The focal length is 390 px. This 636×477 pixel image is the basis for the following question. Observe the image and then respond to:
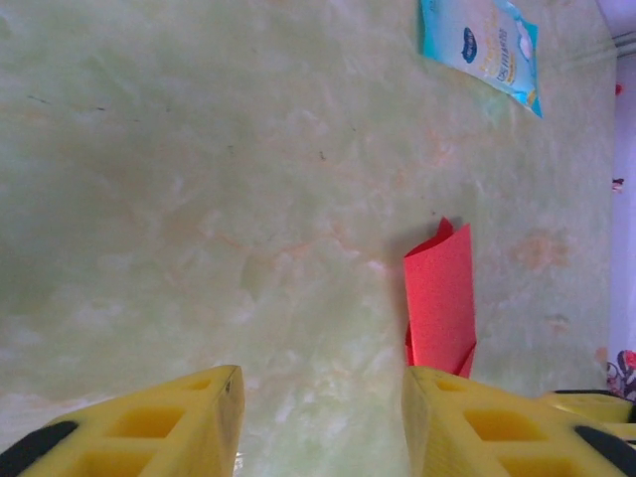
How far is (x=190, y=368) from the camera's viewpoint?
15.4 centimetres

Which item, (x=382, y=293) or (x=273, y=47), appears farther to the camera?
(x=382, y=293)

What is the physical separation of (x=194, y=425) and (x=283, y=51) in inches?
6.75

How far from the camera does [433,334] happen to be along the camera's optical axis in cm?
25.8

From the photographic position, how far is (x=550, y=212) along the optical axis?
1.416 ft

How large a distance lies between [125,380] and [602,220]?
0.68 m

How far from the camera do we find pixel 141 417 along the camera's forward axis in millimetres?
71

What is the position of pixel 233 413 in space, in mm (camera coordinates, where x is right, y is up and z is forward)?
(-19, -39, 86)

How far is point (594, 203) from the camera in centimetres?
55.6

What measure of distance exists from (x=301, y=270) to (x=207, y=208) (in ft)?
0.19

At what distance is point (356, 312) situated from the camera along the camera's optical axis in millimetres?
218

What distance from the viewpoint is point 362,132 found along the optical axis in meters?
0.22

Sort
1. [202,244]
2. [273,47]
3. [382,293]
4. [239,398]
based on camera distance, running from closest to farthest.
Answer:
1. [239,398]
2. [202,244]
3. [273,47]
4. [382,293]

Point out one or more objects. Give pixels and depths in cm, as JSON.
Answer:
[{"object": "pale blue packet", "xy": [482, 45], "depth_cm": 29.1}, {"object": "paper", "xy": [440, 298], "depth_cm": 26.4}]

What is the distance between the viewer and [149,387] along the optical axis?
0.469 ft

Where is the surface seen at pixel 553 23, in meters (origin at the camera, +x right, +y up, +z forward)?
(0.270, 0.247, 0.445)

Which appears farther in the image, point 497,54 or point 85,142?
point 497,54

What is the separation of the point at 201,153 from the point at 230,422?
10.9 cm
